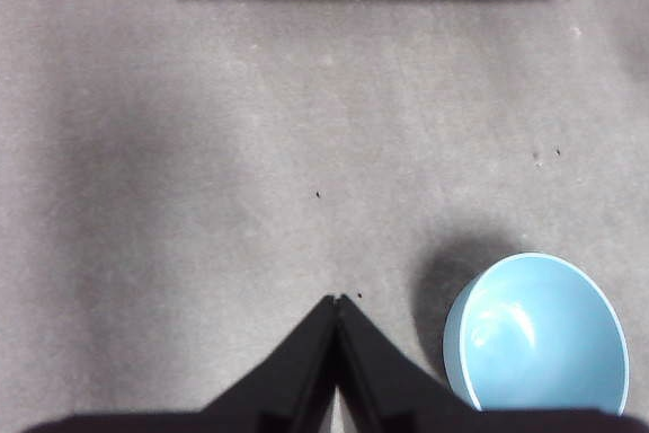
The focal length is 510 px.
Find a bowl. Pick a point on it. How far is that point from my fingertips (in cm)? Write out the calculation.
Where the fingertips would meet: pixel (339, 331), depth ≈ 12.3 cm
Bowl: pixel (535, 334), depth ≈ 36.7 cm
Ahead = object depth - fingertip depth = 36.7 - 12.3 = 24.4 cm
Right of the fingertips ≈ 14.2 cm
Down from the fingertips ≈ 6.0 cm
Total distance = √(ahead² + right² + down²) = √(24.4² + 14.2² + 6.0²) = 28.9 cm
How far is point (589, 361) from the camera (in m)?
0.342
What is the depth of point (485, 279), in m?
0.314
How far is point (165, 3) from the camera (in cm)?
34.8
